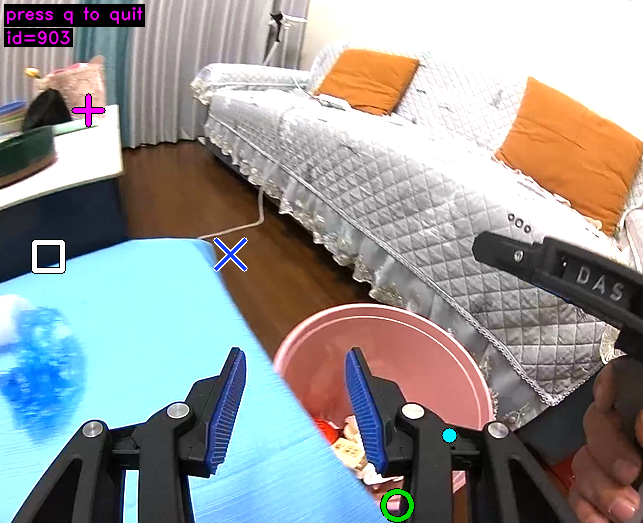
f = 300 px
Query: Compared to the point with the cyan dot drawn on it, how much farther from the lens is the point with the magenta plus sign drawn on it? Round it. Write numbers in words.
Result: Forty-eight centimetres.
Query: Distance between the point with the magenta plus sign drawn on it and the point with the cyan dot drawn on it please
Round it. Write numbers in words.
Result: Ninety-five centimetres.
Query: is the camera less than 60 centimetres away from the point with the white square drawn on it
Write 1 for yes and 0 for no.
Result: 1
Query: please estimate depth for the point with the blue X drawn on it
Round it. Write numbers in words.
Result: Ninety centimetres.
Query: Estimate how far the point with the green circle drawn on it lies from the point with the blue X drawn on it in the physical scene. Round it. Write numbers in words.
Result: Eighty-three centimetres.
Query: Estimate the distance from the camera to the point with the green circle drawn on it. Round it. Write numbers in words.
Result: Seventeen centimetres.
